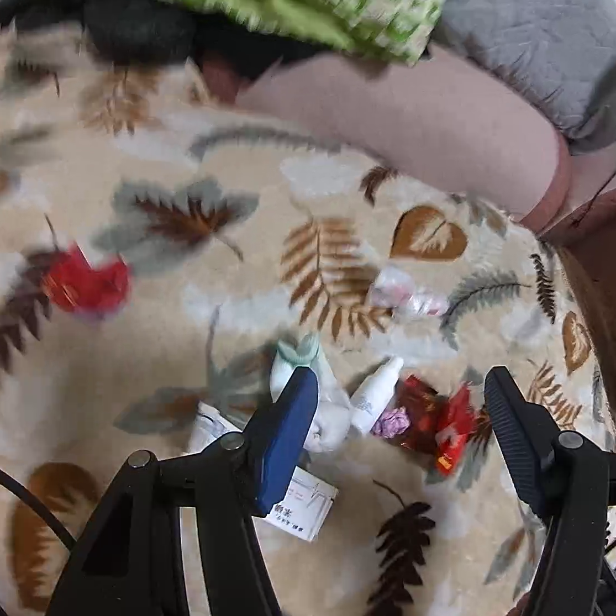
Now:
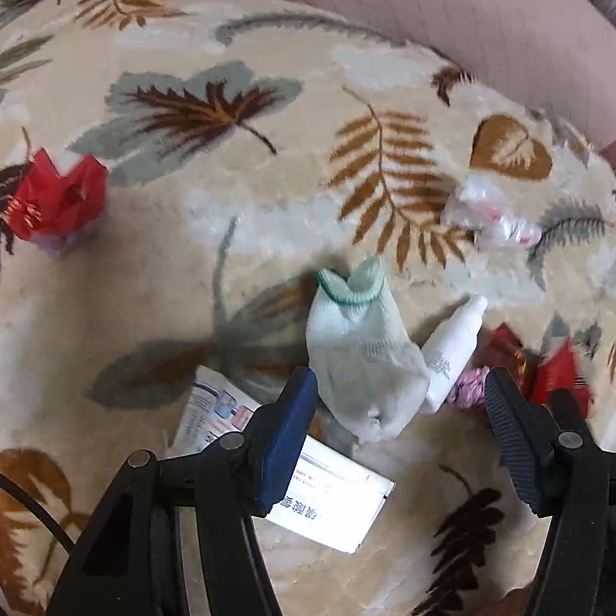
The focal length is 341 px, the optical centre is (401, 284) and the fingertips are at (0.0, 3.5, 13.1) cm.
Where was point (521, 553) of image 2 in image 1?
[459, 557]
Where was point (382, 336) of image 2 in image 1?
[319, 384]
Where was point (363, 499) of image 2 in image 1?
[316, 500]
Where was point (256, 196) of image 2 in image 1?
[231, 291]
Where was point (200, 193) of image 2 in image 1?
[193, 287]
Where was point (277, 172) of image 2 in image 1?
[244, 273]
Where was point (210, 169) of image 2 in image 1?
[198, 270]
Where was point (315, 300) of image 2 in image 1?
[275, 361]
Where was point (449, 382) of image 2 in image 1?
[372, 418]
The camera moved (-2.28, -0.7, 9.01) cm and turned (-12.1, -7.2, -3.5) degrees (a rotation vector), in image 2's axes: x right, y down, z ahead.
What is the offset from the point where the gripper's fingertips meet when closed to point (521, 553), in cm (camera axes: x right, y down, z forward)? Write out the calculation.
Same point in image 1: (459, 557)
Lens distortion: large, but it has little effect on this depth
With the camera's turn undone = (459, 557) rotated by (12.1, 7.2, 3.5) degrees = (481, 463)
Disparity in y = 463 - 553 = -90 px
Pixels from centre = 463 - 284 = 179 px
Depth = (focal length · move down - pixels from centre · move ahead) / disparity = (341 · (-0.7) - 179 · 9.01) / (-90) = (-238.7 - 1612.79) / (-90) = -1851.49 / (-90) = 20.6 cm
Right of the camera ≈ 10.1 cm
Down from the camera ≈ 22.6 cm
From the fingertips = (right, down, depth) - fingertips = (10.1, 22.6, 20.6) - (0.0, 3.5, 13.1) = (10.1, 19.1, 7.5) cm
If I closed now, would that point be between the fingertips? no
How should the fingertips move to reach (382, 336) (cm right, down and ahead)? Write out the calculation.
Same point in image 1: (319, 384)
Lens distortion: too large to triangulate
Depth by eye ≈ 16.0 cm
Right of the camera = (x - centre x) · depth / focal length = (382 - 401) · 16.0 / 341 = -0.9 cm
Down from the camera = (y - centre y) · depth / focal length = (336 - 284) · 16.0 / 341 = 2.4 cm
From the fingertips = (right, down, depth) - fingertips = (-0.9, 2.4, 16.0) - (0.0, 3.5, 13.1) = (-0.9, -1.1, 2.9) cm
If I closed now, would that point be between the fingertips? no
